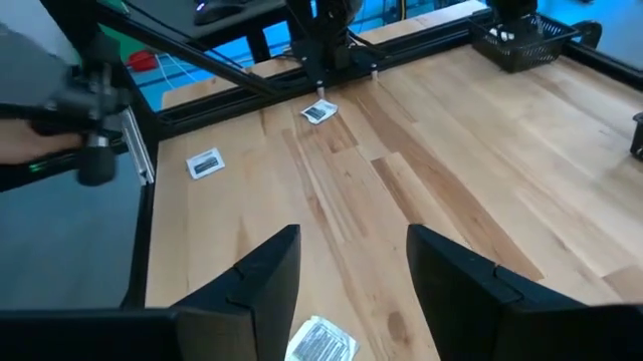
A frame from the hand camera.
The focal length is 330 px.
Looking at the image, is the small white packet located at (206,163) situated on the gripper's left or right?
left

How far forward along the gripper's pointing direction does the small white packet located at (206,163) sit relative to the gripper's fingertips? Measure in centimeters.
39

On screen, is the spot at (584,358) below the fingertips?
yes

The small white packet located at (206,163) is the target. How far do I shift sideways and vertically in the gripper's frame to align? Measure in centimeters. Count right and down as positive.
(-20, 10)

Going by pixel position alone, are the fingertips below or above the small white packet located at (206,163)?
below

